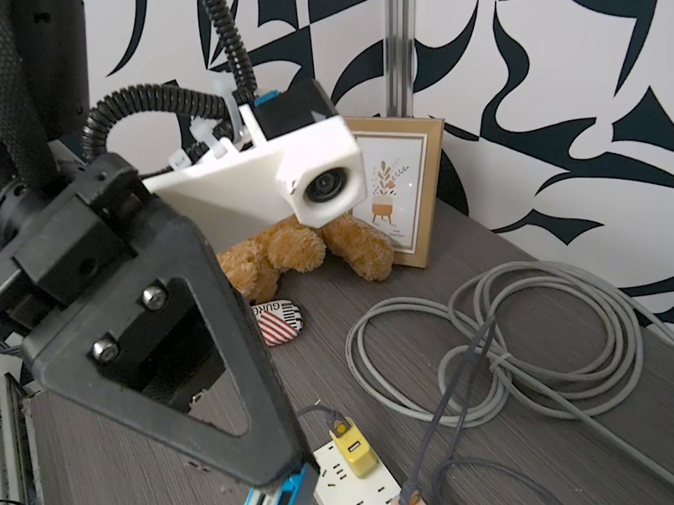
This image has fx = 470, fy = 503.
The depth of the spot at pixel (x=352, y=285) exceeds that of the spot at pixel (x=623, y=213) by 9.2 cm.
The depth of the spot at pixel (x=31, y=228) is 13.6 cm.
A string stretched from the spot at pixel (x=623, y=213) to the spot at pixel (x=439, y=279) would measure 22.2 cm.
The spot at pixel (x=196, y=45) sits 59.2 cm from the camera.
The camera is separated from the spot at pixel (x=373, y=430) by 53.3 cm.
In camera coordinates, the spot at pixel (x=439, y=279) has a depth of 69.2 cm.
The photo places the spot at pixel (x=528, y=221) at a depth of 72.1 cm.
